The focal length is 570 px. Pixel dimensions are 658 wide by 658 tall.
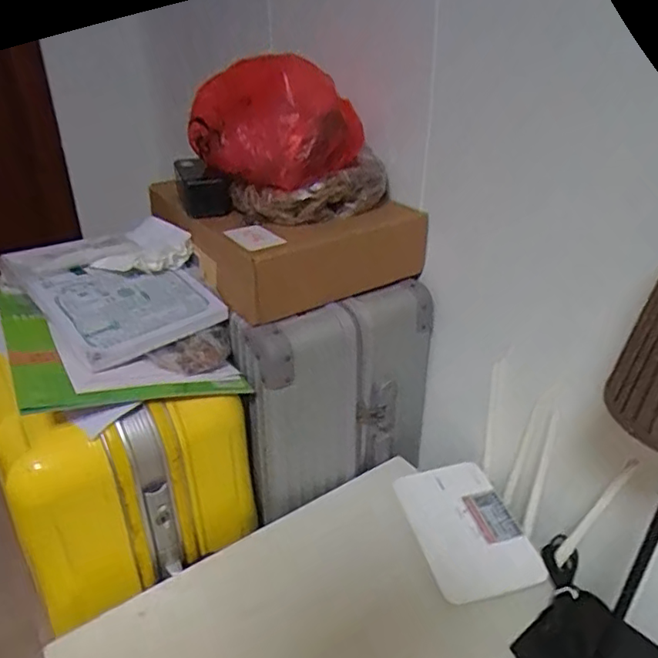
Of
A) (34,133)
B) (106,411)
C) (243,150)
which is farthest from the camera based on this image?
(243,150)

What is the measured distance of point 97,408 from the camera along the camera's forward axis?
23.17 inches

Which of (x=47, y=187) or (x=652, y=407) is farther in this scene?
(x=47, y=187)

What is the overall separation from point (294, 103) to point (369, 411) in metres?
0.396

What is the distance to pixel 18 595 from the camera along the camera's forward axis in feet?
3.736

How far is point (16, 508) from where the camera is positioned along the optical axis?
589 millimetres

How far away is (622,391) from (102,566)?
1.804 feet

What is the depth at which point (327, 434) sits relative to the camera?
0.740 metres

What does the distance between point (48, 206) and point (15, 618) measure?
900 mm

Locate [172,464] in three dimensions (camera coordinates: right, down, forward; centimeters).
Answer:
(-17.1, 14.9, 63.2)

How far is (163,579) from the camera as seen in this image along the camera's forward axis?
0.660m

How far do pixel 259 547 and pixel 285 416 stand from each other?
0.157 metres

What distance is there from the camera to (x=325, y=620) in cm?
61.8

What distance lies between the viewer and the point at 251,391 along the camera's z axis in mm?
670

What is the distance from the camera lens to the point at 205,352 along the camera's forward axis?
67.1 cm

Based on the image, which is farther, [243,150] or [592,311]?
[592,311]

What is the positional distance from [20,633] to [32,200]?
942 mm

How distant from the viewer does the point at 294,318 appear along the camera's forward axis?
2.215 ft

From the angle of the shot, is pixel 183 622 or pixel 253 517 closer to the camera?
pixel 183 622

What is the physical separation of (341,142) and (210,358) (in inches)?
12.18

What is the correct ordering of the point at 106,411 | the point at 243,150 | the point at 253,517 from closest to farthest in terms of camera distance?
1. the point at 106,411
2. the point at 243,150
3. the point at 253,517

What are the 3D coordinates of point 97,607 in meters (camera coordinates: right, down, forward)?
(-0.258, 0.310, 0.640)

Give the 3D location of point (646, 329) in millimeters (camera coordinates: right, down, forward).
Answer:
(233, 0, 423)
